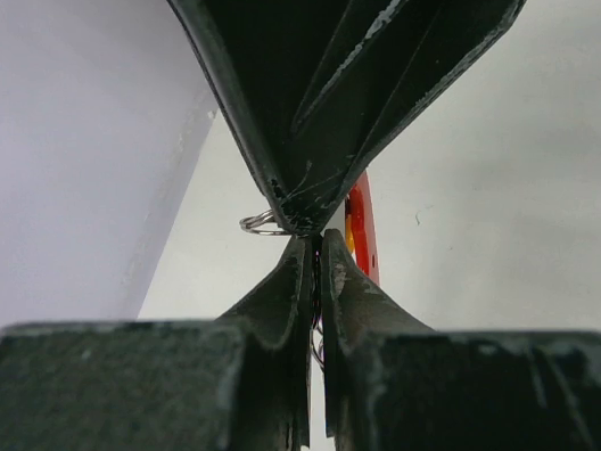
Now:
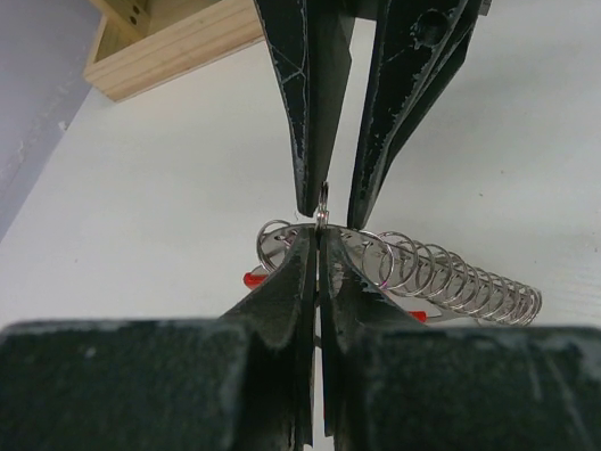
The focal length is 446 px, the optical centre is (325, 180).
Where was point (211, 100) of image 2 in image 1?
hidden
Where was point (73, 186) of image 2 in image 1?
[221, 175]
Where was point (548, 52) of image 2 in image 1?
out of view
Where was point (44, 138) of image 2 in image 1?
[197, 128]
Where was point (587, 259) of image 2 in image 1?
out of view
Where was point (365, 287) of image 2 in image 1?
on the gripper
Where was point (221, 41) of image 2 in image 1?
hidden
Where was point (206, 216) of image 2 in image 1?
hidden
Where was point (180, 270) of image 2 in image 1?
hidden
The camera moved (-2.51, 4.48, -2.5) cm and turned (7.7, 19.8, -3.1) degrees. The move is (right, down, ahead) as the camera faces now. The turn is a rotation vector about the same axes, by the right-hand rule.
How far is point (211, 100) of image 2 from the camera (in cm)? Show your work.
Same point in image 1: hidden, so can't triangulate
Depth: about 46.2 cm
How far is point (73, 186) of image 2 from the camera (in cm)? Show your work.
Same point in image 1: (221, 175)
Lens distortion: small
Without the rotation = (221, 175) rotated by (-7.7, -19.8, 3.1) degrees = (33, 229)
Disparity in y = 229 - 186 = 43 px
Pixels from centre = 229 - 180 = 49 px
Depth = (focal length * move down - pixels from centre * move ahead) / disparity = (446 * 4.48 - 49 * (-2.5)) / 43 = (1998.08 - (-122.5)) / 43 = 2120.58 / 43 = 49.3 cm
